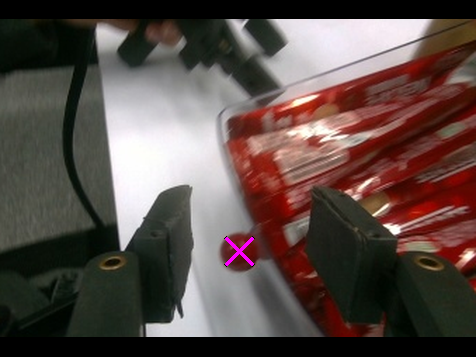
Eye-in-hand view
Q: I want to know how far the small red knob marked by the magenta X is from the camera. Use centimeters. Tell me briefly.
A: The small red knob marked by the magenta X sits about 13.0cm away.
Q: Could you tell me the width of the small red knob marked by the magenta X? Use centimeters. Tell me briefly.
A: It's about 1.6cm across.
